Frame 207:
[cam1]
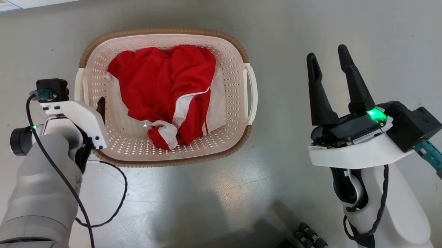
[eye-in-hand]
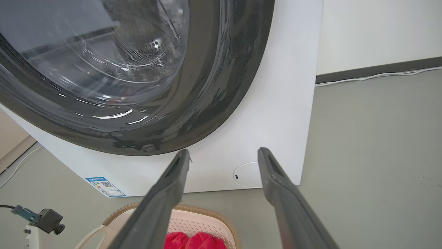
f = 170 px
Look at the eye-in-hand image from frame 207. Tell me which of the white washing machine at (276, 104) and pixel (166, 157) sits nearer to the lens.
white washing machine at (276, 104)
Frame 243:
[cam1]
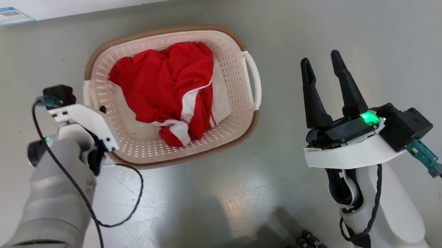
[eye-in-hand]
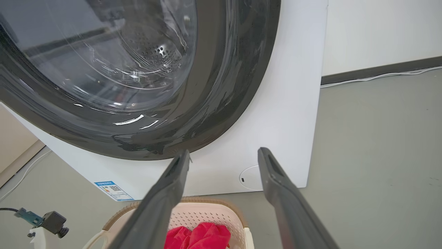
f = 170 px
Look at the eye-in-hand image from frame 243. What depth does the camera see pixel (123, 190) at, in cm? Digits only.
45
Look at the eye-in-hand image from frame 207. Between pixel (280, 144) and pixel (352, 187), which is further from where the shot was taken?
pixel (352, 187)
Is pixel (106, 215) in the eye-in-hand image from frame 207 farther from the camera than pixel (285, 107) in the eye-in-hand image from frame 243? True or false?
True
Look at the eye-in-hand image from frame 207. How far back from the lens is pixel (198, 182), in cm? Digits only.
44
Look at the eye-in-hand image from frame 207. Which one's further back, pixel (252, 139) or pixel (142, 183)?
pixel (142, 183)
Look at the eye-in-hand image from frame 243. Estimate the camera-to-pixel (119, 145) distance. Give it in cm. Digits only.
33
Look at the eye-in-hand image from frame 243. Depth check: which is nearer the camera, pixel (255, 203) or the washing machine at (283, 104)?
washing machine at (283, 104)
